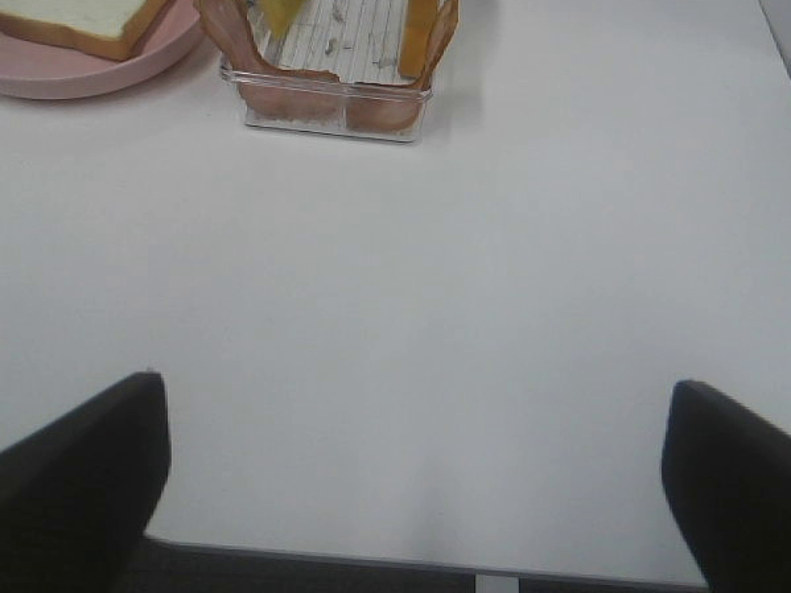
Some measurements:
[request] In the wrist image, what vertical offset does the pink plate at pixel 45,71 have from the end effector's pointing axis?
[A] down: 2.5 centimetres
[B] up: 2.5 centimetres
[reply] B
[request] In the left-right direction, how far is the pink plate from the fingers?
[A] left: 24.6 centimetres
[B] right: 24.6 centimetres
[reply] A
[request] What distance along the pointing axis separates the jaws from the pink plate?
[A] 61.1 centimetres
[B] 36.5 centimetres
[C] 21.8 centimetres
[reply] B
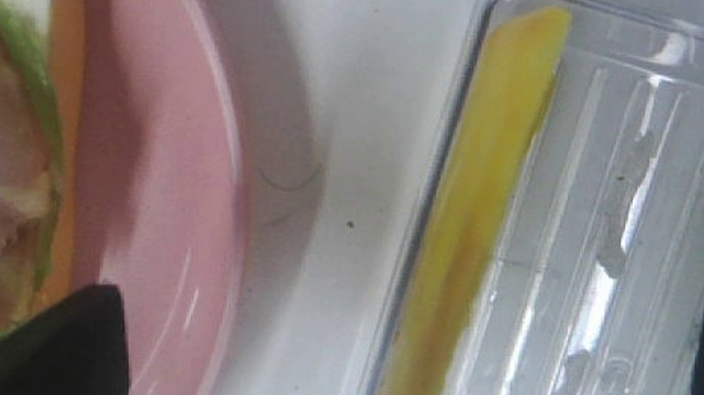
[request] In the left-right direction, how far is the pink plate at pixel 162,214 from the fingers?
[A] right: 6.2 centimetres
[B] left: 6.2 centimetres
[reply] B
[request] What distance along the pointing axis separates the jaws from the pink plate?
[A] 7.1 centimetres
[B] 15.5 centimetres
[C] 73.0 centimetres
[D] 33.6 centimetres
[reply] A
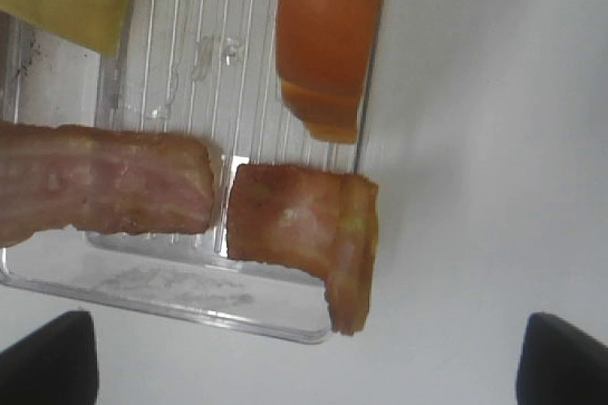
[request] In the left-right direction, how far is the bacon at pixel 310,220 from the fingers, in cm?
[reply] right: 0.3 centimetres
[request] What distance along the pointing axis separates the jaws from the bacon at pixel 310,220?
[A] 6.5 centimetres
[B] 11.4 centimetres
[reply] B
